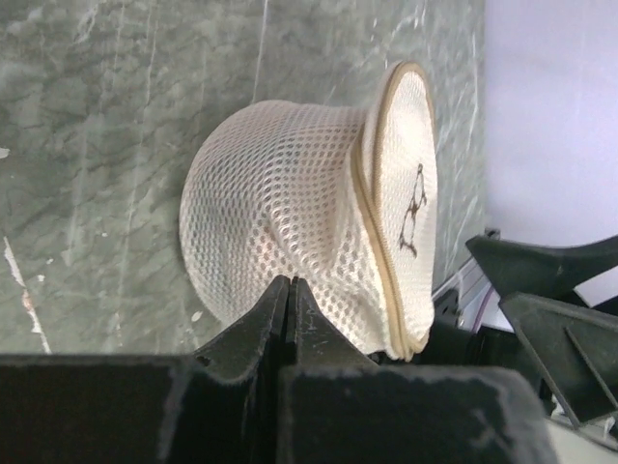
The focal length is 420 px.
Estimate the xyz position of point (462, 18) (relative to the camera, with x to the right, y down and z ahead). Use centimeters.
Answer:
(18.9, -26.3, 51.2)

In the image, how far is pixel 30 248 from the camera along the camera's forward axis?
19.7 centimetres

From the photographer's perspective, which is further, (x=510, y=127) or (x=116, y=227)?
(x=510, y=127)

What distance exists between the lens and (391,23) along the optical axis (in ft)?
1.310

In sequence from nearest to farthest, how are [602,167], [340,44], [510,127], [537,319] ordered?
[537,319], [340,44], [602,167], [510,127]

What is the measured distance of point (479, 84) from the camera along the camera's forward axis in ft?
1.884

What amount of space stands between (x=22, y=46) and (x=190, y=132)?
91 millimetres

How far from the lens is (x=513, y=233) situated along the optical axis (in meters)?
0.688

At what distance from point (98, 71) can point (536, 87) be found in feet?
1.939

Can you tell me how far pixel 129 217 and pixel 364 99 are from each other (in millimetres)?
240

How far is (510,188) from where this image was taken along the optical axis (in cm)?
66.5

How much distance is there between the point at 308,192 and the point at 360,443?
6.47 inches

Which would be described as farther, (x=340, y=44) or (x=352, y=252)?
(x=340, y=44)

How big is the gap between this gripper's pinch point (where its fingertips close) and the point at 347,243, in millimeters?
37

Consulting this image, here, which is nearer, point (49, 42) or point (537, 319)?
point (49, 42)

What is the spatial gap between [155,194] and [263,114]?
0.078 meters

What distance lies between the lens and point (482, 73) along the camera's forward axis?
0.576 metres

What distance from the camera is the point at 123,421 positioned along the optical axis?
0.031 m

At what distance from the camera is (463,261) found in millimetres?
608

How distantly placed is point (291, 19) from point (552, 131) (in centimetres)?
47.0

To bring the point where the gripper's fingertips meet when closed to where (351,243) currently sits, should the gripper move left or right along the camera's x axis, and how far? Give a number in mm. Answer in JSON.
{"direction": "right", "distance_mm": 24}

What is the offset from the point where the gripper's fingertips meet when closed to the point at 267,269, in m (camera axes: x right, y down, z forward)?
(-0.014, 0.000, 0.053)

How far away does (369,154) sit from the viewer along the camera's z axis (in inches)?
6.95

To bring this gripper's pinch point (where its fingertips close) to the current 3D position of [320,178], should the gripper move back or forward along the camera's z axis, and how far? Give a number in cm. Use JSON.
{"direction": "forward", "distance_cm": 4.2}

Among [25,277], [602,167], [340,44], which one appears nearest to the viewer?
[25,277]

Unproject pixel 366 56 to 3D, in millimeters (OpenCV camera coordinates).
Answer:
(52, -157, 374)

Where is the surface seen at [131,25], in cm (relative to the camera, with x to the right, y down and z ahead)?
(-9.4, -10.9, 22.0)
